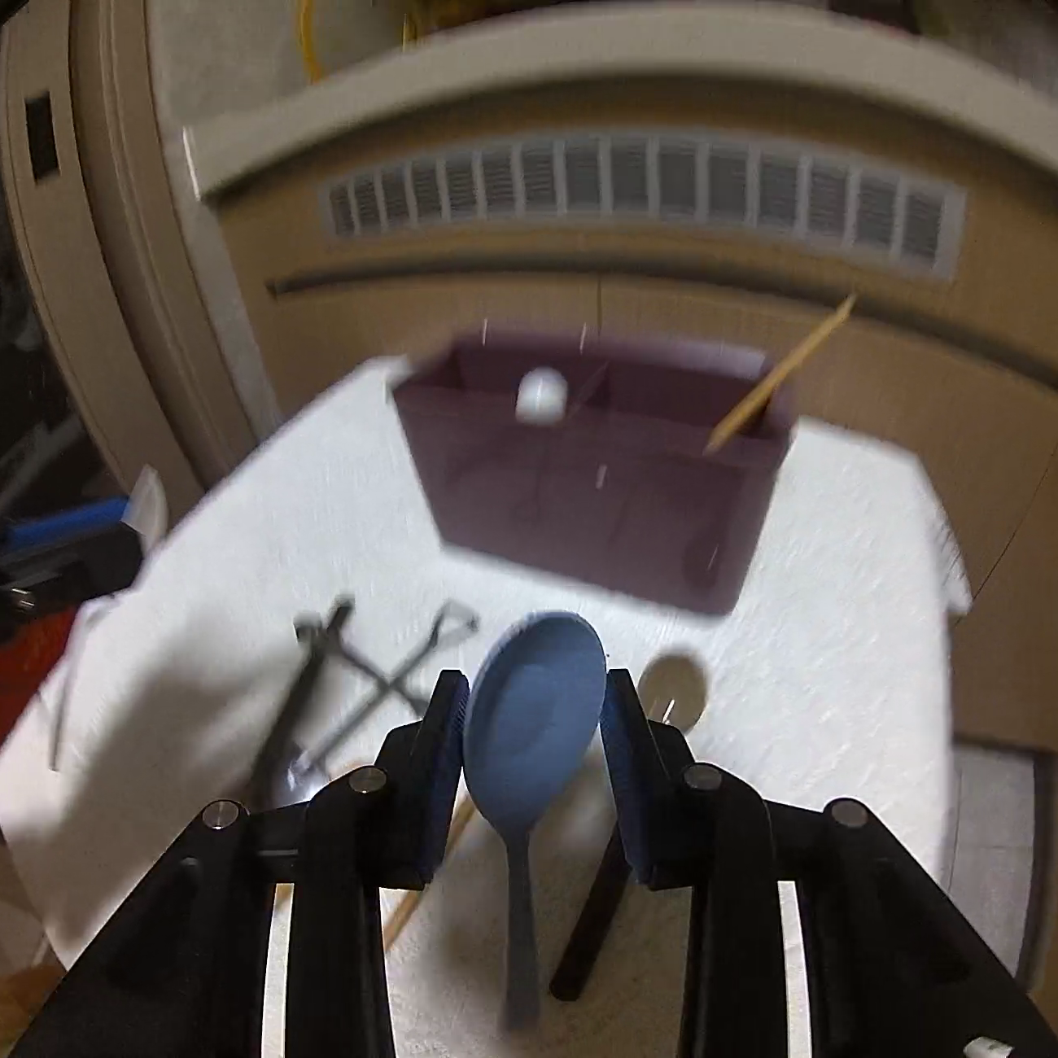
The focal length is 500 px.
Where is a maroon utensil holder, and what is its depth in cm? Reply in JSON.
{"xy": [616, 497], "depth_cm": 21.3}
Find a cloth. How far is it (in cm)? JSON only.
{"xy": [828, 662], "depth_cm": 21.7}
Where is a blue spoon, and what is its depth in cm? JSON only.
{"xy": [539, 688], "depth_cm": 11.1}
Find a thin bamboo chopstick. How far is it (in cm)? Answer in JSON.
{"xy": [761, 395], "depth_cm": 21.1}
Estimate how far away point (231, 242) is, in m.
0.485
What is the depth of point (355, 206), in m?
0.400
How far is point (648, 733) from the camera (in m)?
0.092
